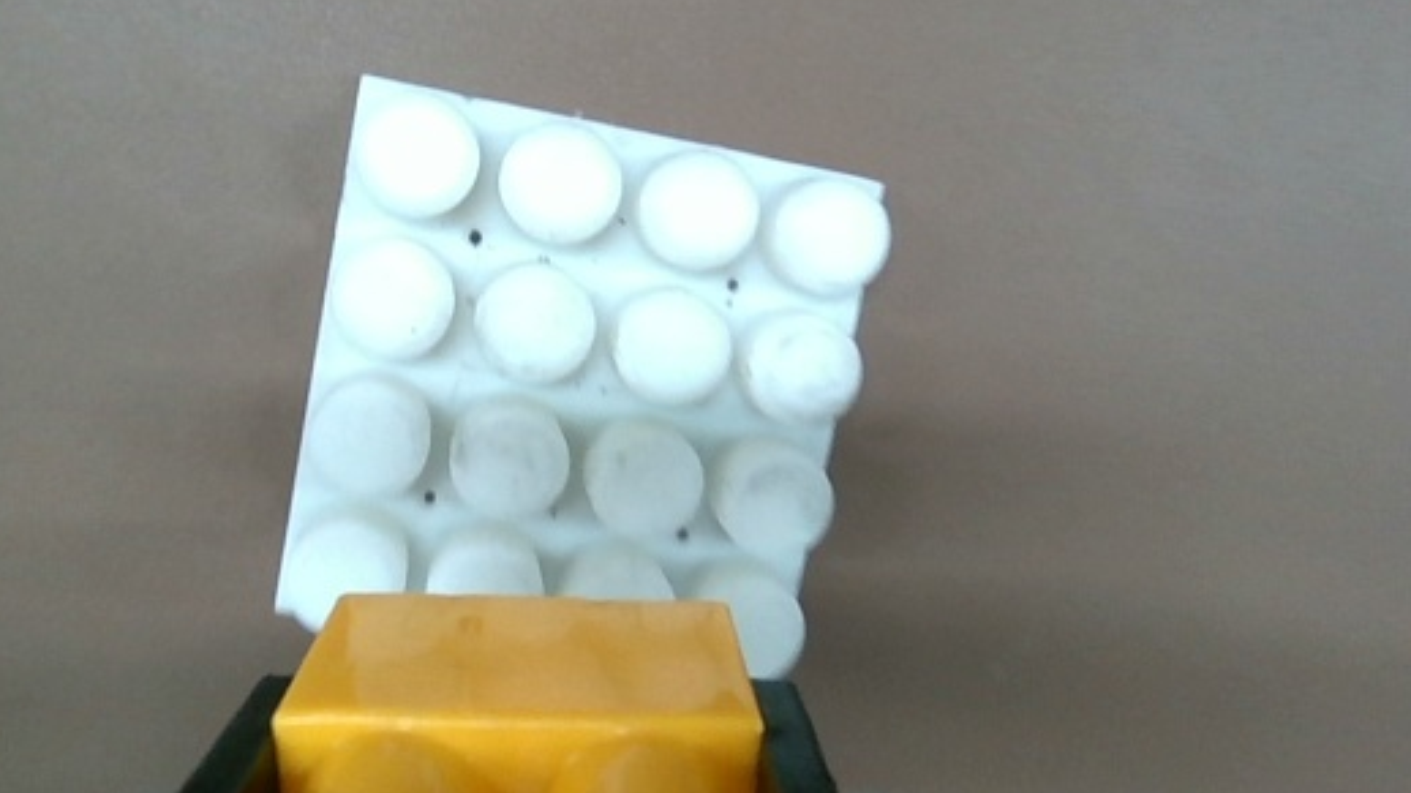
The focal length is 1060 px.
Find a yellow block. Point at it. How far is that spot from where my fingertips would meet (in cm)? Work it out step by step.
Where the fingertips would meet: at (527, 727), depth ≈ 16.4 cm
Yellow block: at (535, 764), depth ≈ 13.3 cm
Forward = object depth - fingertip depth = 13.3 - 16.4 = -3.1 cm
Right of the fingertips ≈ 0.3 cm
Down from the fingertips ≈ -0.7 cm
Straight-line distance = √(forward² + right² + down²) = √((-3.1)² + 0.3² + (-0.7)²) = 3.2 cm
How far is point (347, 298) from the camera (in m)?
0.229
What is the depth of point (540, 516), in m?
0.244
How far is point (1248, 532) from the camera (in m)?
0.288
